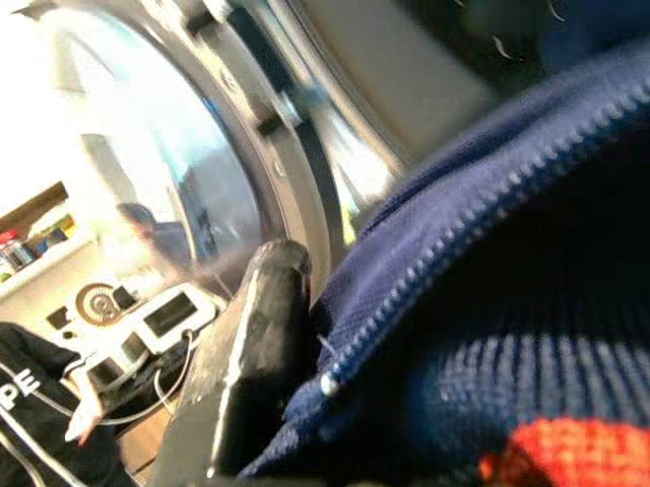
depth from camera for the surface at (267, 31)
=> 24.0 cm
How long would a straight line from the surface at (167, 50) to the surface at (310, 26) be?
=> 9.4 cm
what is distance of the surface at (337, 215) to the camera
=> 28.0 cm
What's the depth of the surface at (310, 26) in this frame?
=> 23.8 cm
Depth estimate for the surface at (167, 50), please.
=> 25.9 cm
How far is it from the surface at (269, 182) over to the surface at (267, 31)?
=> 9.5 cm
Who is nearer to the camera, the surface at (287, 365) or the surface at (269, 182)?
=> the surface at (287, 365)
